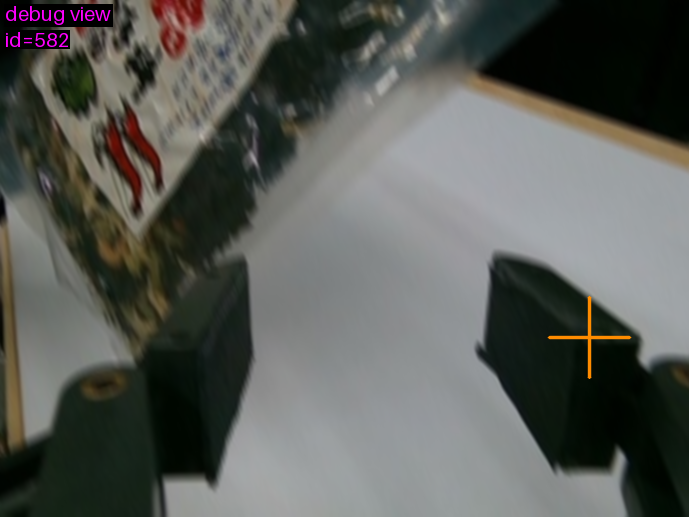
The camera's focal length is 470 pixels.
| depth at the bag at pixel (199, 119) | 174 millimeters |
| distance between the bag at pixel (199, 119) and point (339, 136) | 57 millimeters |
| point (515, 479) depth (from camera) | 210 millimeters |
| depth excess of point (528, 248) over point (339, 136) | 174 millimeters |
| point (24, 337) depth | 301 millimeters |
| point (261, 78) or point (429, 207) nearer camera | Point (261, 78) |
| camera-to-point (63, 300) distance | 323 millimeters |
